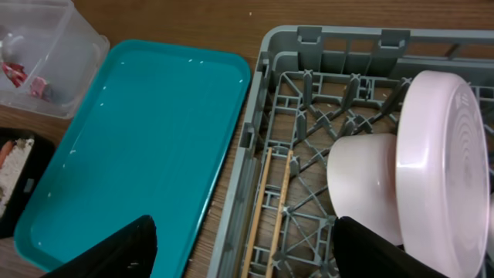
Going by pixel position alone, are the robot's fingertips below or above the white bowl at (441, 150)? below
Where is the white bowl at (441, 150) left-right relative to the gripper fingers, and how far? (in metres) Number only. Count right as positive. +0.124
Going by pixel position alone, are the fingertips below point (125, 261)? no
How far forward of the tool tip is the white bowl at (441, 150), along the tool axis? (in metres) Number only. 0.069
